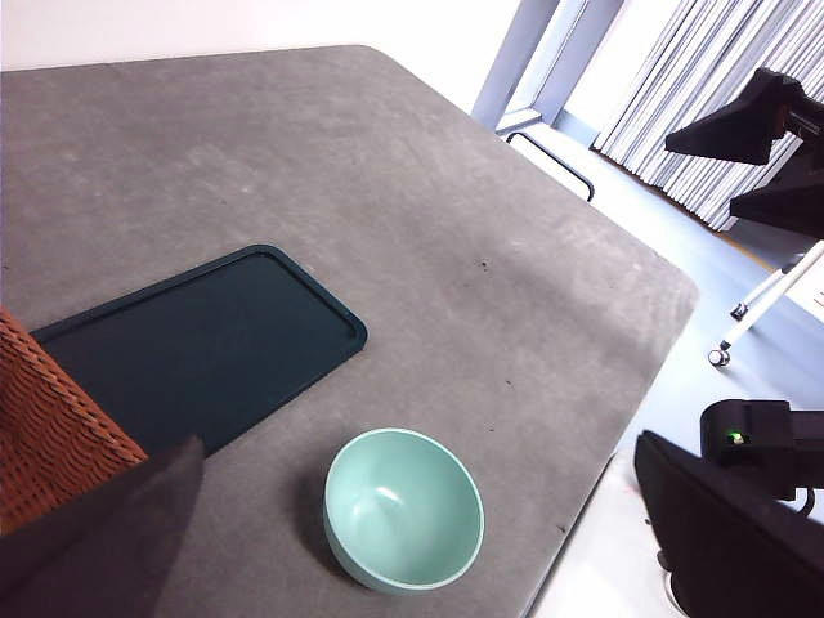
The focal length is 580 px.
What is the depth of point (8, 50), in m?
0.66
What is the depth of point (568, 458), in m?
0.59
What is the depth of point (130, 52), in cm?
78.5
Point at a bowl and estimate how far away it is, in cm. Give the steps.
Location: (402, 511)
Edges: (403, 429), (403, 592)
Span in the image = 592 - 429 = 163 px
True span ≈ 12.1 cm
Depth = focal length * true span / span in the image = 580 * 12.1 / 163 = 43.1 cm
